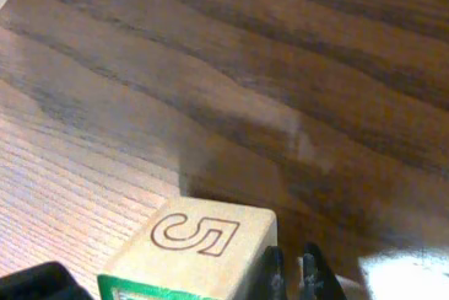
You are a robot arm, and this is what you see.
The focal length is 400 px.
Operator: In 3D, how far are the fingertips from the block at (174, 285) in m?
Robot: 0.027
